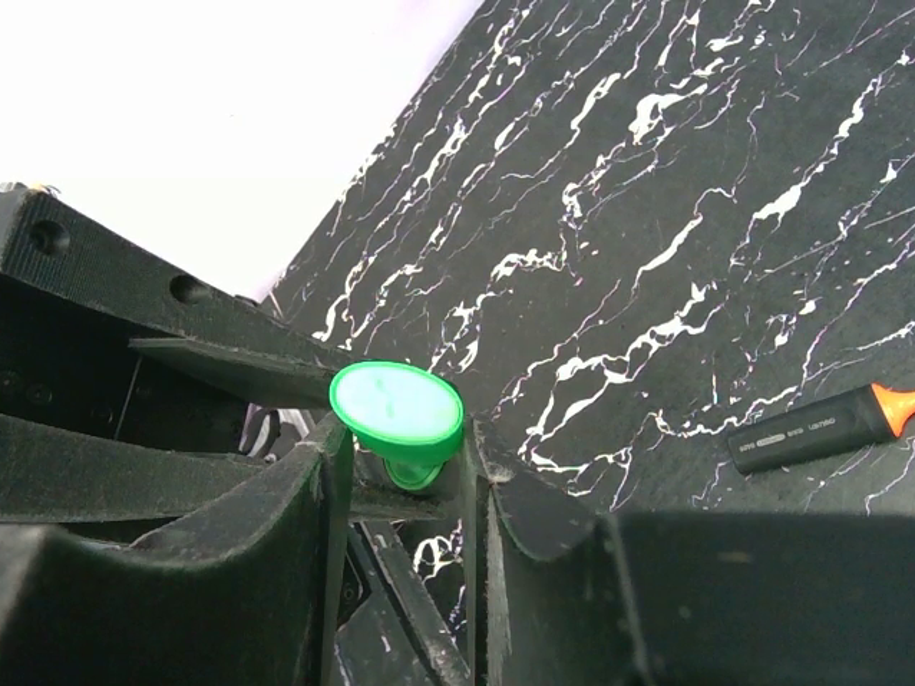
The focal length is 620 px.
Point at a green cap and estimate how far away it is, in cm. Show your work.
Pixel: (397, 405)
Opposite edges: (360, 363), (445, 460)
Apparent size = √((445 − 360)² + (460 − 363)²) = 129 px
True size ≈ 2.7 cm
Depth = focal length × true size / apparent size = 620 × 2.7 / 129 = 13.0 cm
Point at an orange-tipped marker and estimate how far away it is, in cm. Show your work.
Pixel: (856, 419)
Opposite edges: (833, 396), (850, 449)
Apparent size = √((850 − 833)² + (449 − 396)²) = 56 px
True size ≈ 2.7 cm
Depth = focal length × true size / apparent size = 620 × 2.7 / 56 = 29.9 cm
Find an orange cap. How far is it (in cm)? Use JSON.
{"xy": [904, 405], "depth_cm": 28.8}
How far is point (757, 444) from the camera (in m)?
0.33
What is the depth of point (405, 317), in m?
0.54
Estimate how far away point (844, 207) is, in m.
0.34
